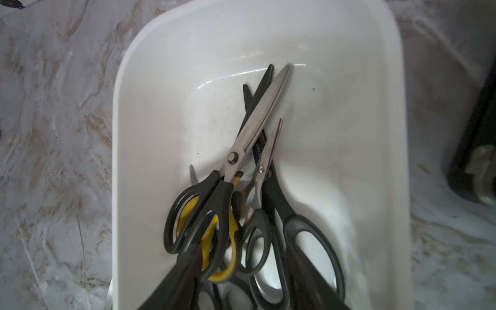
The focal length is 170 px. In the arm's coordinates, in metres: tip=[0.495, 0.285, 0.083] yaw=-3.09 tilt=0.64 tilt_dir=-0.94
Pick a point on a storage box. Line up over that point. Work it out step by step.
Storage box: at (160, 107)
Where the gripper would land: (262, 232)
Gap right in the picture ≈ -0.090 m
Gap up in the picture ≈ 0.093 m
Picture right, in the arm's axes = (cos(yaw), sin(yaw)) = (cos(-3.09), sin(-3.09)) = (-0.999, -0.052)
Picture up, in the arm's axes = (-sin(yaw), cos(yaw)) = (0.052, -0.999)
Move = gap right × picture right + gap up × picture up = -0.090 × (-0.999, -0.052) + 0.093 × (0.052, -0.999) = (0.095, -0.088) m
Target = tip + move = (0.495, 0.285) + (0.095, -0.088) = (0.590, 0.197) m
Distance to move = √(0.095² + (-0.088)²) = 0.129 m
Lined up before the move (within 0.02 m)? 0.129 ≥ 0.02, so no
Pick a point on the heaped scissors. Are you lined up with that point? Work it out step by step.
Heaped scissors: at (233, 157)
Where the gripper would land: (262, 232)
Gap right in the picture ≈ -0.016 m
Gap up in the picture ≈ 0.050 m
Picture right, in the arm's axes = (cos(yaw), sin(yaw)) = (cos(-3.09), sin(-3.09)) = (-0.999, -0.052)
Picture up, in the arm's axes = (-sin(yaw), cos(yaw)) = (0.052, -0.999)
Move = gap right × picture right + gap up × picture up = -0.016 × (-0.999, -0.052) + 0.050 × (0.052, -0.999) = (0.019, -0.049) m
Target = tip + move = (0.495, 0.285) + (0.019, -0.049) = (0.514, 0.236) m
Distance to move = √(0.019² + (-0.049)²) = 0.053 m
Lined up (within 0.02 m)? 0.053 ≥ 0.02, so no
